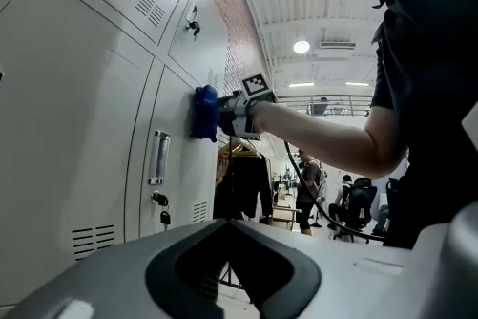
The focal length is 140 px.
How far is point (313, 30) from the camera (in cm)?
314.2
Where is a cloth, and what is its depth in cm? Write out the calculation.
Location: (205, 113)
Edges: (203, 138), (208, 84)
Span in the image = √((208 - 203)² + (138 - 84)²) = 54 px
Actual span ≈ 14.3 cm
Depth = focal length × actual span / span in the image = 140 × 14.3 / 54 = 37.1 cm
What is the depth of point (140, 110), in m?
0.229
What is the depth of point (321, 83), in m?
4.563
